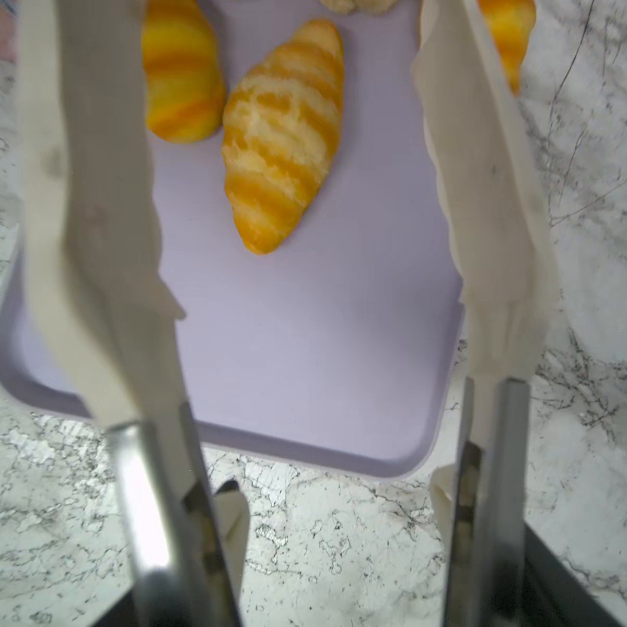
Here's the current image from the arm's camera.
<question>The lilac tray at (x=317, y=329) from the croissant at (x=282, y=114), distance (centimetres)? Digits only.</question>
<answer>12.2</answer>
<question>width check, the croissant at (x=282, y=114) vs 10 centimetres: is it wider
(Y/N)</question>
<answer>N</answer>
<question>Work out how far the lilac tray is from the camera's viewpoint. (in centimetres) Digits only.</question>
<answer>23.6</answer>
